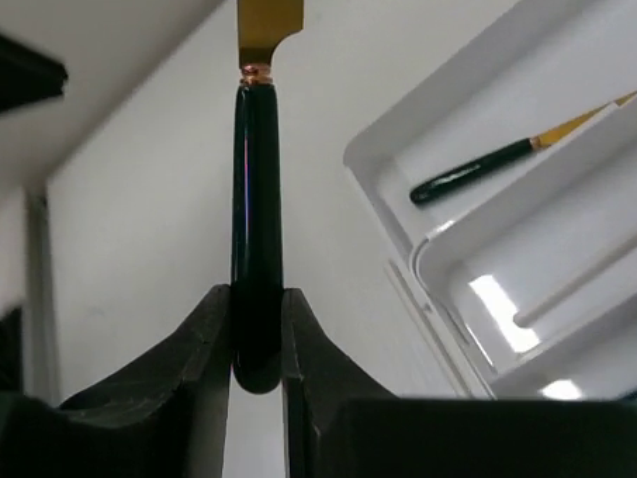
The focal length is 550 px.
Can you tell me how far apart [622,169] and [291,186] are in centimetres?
23.7

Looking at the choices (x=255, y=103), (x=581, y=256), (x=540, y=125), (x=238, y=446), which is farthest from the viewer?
(x=238, y=446)

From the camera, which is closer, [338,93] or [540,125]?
[540,125]

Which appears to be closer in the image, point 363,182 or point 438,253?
point 438,253

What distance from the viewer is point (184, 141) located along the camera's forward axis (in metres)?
0.57

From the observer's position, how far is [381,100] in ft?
1.44

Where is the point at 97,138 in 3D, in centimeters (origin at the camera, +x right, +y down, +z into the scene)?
(-28.0, -12.8, 67.8)

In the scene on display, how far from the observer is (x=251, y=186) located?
0.13 m

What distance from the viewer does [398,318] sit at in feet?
1.17

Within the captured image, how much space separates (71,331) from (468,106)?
1.424 ft

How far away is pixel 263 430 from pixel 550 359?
19.3cm

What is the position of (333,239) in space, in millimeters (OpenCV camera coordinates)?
(11, 0, 410)

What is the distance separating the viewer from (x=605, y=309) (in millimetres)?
287

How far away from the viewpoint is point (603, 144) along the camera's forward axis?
304 millimetres

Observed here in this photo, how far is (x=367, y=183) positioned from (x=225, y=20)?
33.8 centimetres

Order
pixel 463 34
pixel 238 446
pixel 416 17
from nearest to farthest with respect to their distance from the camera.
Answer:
1. pixel 238 446
2. pixel 463 34
3. pixel 416 17

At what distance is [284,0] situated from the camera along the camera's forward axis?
4.84 inches

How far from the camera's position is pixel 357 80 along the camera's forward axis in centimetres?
46.2

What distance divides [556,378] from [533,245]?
0.08m

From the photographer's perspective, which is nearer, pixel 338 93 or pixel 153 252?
pixel 338 93

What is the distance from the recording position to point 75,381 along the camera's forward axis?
0.51 meters

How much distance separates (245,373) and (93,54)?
0.63 m

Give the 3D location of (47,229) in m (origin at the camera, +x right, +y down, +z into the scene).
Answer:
(-0.336, -0.011, 0.660)
